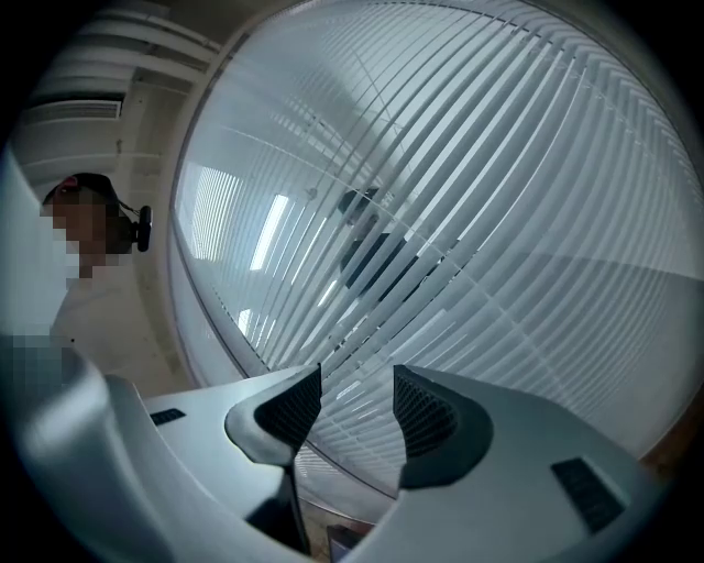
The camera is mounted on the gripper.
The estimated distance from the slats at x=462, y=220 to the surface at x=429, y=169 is 6.3 cm.
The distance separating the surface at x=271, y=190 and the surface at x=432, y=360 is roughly 35.0 cm.
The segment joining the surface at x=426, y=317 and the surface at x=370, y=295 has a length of 7.2 cm.
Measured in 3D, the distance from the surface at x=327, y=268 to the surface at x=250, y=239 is 18.7 cm.
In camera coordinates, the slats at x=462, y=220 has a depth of 14.3 cm.
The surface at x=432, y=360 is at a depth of 18.5 cm.
